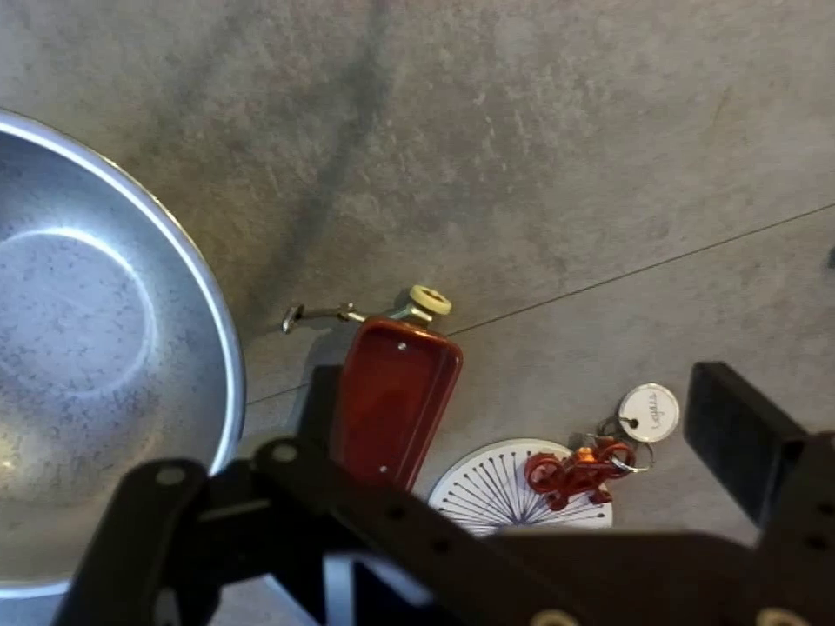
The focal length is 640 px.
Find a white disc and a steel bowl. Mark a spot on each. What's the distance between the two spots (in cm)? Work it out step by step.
White disc: at (648, 407), depth ≈ 33.8 cm
Steel bowl: at (37, 353), depth ≈ 31.5 cm
Offset in the image plane ≈ 31.2 cm
Depth offset = 33.8 − 31.5 = 2.3 cm
Straight-line distance = √(offset in the image plane² + depth offset²) = √(31.2² + 2.3²) = 31.3 cm
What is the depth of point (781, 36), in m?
0.29
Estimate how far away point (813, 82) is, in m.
0.29
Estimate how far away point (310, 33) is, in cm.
27.6
